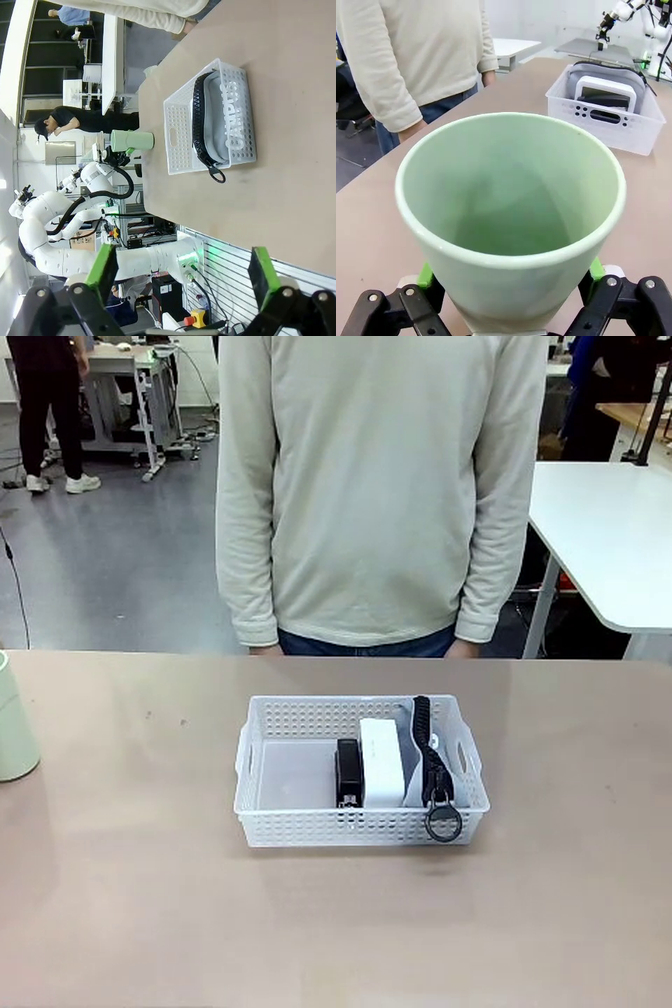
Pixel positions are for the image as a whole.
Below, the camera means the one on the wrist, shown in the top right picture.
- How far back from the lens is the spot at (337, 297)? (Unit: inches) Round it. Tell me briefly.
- Seen from the camera, the spot at (337, 297) lies at a depth of 7 inches.
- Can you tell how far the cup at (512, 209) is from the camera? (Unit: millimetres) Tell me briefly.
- From the lens, the cup at (512, 209) is about 144 millimetres away.
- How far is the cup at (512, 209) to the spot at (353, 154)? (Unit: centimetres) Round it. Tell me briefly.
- The real-world distance between the cup at (512, 209) and the spot at (353, 154) is approximately 238 centimetres.
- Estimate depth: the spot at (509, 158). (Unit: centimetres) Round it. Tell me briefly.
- The spot at (509, 158) sits 13 centimetres from the camera.
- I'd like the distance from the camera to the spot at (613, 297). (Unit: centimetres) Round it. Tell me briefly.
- Looking through the camera, the spot at (613, 297) is about 8 centimetres away.
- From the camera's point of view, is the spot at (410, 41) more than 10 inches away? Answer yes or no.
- Yes.
